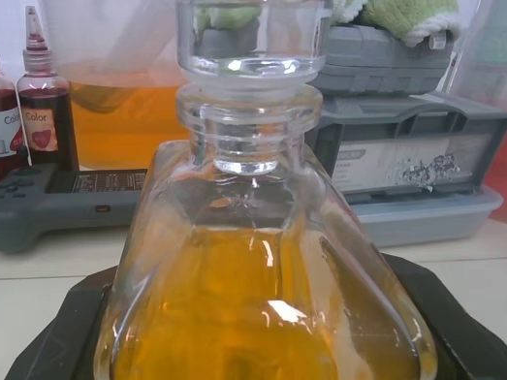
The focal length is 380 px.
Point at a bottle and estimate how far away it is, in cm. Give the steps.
Location: (43, 89)
Edge pixels: (19, 92), (69, 86)
Span in pixels = √((69 - 19)² + (92 - 86)²) = 50 px
True span ≈ 3.8 cm
Distance from the camera = focal length × true span / span in pixels = 380 × 3.8 / 50 = 28.9 cm
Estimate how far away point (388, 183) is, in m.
0.280
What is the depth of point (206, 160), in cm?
7.9
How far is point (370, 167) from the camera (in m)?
0.268
